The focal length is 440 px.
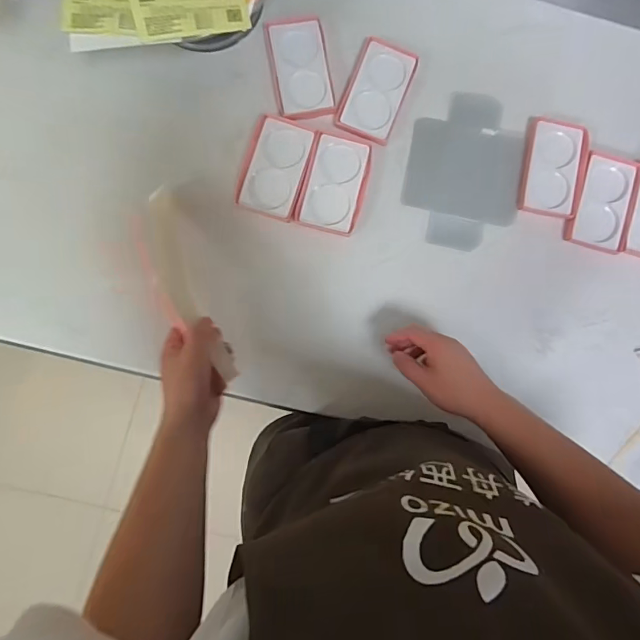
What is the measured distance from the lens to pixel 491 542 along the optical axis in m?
0.289

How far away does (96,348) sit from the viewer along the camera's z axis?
0.694 meters

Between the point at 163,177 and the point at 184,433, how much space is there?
399 millimetres

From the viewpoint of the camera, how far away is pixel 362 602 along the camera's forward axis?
257 millimetres

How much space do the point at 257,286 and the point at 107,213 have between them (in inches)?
9.45

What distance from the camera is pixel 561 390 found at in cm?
62.6

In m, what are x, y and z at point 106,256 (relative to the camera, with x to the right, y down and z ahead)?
(-0.305, -0.099, 0.703)

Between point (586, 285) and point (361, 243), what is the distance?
0.350 meters

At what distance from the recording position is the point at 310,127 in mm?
639

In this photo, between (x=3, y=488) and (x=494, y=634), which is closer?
(x=494, y=634)

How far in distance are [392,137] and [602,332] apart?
17.23 inches

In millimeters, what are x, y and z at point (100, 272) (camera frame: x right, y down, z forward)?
(-313, -75, 704)

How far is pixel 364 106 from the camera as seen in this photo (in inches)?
24.83

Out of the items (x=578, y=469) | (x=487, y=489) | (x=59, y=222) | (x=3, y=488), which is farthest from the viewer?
(x=3, y=488)

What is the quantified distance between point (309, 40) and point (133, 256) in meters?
0.416

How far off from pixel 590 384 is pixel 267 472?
0.478 metres

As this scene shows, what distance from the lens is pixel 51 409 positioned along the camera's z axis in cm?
184.4

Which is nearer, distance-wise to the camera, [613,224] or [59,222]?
[613,224]

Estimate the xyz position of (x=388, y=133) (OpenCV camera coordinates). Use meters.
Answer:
(0.106, -0.284, 0.636)

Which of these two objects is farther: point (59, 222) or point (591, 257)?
point (59, 222)

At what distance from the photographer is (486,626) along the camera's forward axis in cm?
23.8

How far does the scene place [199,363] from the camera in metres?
0.537

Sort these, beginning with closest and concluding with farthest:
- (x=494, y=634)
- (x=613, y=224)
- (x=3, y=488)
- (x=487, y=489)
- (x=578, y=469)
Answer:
(x=494, y=634) → (x=487, y=489) → (x=578, y=469) → (x=613, y=224) → (x=3, y=488)
